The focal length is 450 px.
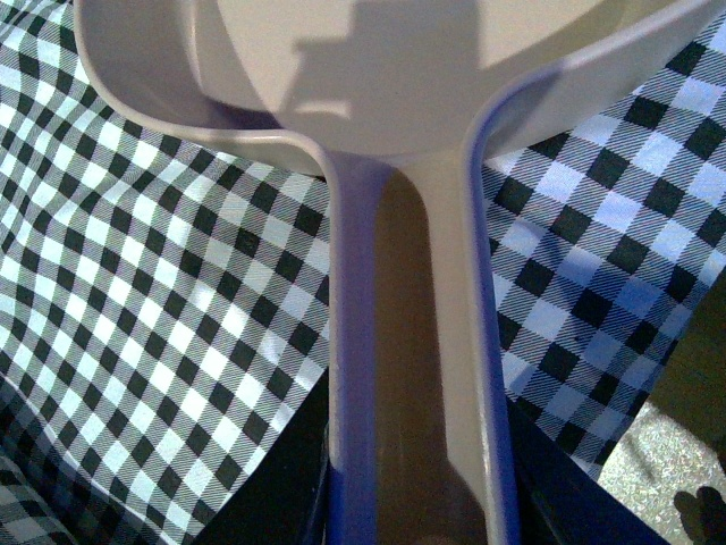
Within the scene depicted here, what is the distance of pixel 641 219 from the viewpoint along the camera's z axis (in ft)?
0.469

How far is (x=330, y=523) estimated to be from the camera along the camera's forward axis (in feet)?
0.232

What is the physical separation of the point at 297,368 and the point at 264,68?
0.120 meters

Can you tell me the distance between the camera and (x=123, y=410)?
0.203 m

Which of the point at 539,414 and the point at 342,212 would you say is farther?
the point at 539,414

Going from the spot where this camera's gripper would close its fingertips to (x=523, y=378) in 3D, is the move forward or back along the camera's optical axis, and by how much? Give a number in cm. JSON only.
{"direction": "forward", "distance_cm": 5.0}

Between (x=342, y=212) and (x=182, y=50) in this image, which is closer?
(x=342, y=212)

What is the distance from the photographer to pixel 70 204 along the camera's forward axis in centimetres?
21.3

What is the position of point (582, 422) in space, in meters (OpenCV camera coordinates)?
(0.076, 0.050, 0.155)

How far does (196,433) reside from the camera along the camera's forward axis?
189 mm

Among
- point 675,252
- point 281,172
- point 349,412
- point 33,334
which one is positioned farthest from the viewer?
point 33,334

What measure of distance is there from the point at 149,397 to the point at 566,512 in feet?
0.603

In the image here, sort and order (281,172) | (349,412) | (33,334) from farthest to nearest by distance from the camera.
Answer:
(33,334) > (281,172) > (349,412)

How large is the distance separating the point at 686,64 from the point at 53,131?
26.7 centimetres

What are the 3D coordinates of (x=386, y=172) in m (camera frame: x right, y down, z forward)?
(0.005, -0.024, 0.104)

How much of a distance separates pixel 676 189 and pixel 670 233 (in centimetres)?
1.4

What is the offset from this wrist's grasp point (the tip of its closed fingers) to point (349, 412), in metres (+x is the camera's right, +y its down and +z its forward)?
(-0.011, 0.001, -0.025)

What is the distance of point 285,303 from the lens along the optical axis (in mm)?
176

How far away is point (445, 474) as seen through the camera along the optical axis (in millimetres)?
79

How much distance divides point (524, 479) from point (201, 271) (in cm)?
15.5

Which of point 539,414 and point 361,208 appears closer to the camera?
point 361,208

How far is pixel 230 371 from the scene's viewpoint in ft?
0.604

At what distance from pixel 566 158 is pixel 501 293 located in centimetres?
4.9

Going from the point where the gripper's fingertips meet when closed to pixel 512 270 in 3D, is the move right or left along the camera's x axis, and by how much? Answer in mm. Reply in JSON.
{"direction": "right", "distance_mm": 41}

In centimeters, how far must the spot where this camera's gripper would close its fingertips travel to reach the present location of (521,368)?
6.7

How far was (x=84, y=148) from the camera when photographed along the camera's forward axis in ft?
0.698

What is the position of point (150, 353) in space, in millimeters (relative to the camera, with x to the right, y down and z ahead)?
(-94, 33, 199)
